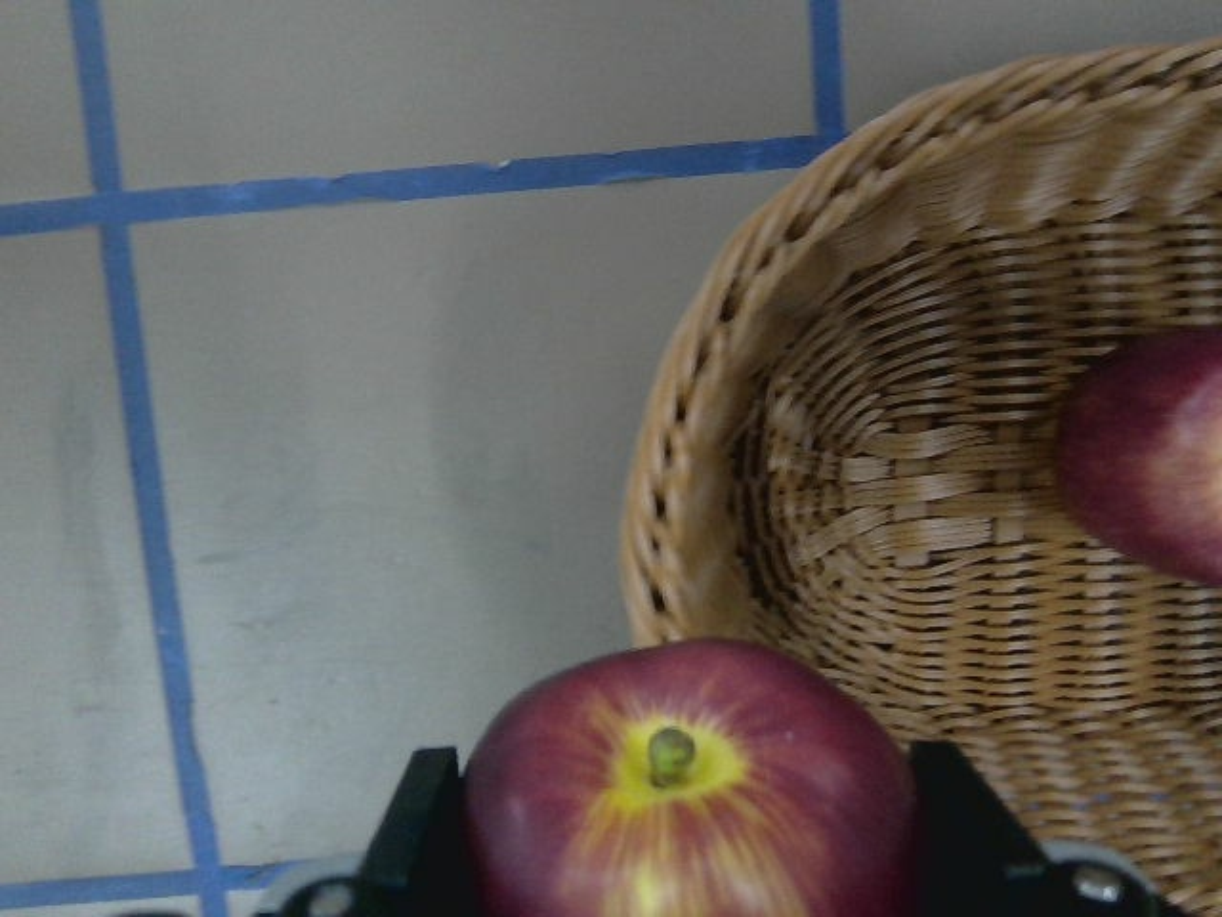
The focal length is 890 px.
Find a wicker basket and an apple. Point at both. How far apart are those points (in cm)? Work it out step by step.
Wicker basket: pixel (842, 497), depth ≈ 29.5 cm
Apple: pixel (690, 778), depth ≈ 13.2 cm
Offset across the image ≈ 7.3 cm
Depth offset = 29.5 − 13.2 = 16.3 cm
Total distance = √(offset across the image² + depth offset²) = √(7.3² + 16.3²) = 17.9 cm
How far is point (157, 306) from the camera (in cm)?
29.4
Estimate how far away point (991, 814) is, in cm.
12.3
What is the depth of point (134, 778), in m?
0.317
